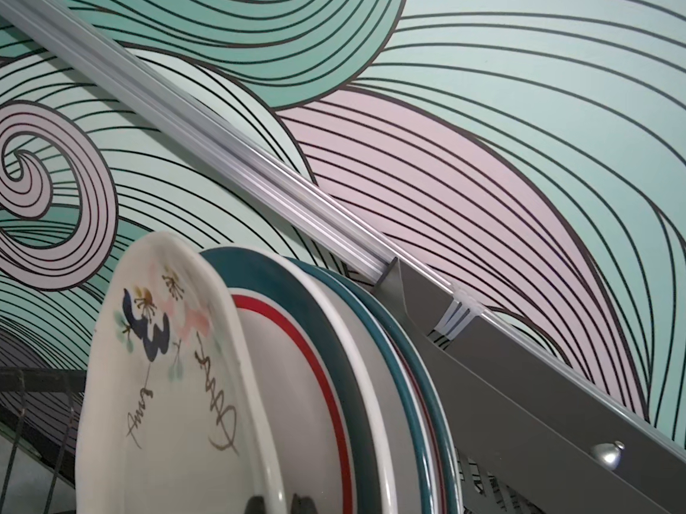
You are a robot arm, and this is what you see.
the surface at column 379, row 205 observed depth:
13.3 inches
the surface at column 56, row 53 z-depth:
11.7 inches
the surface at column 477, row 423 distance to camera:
8.0 inches
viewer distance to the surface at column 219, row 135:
12.5 inches
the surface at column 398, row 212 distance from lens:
13.3 inches
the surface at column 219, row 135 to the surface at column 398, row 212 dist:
6.1 inches
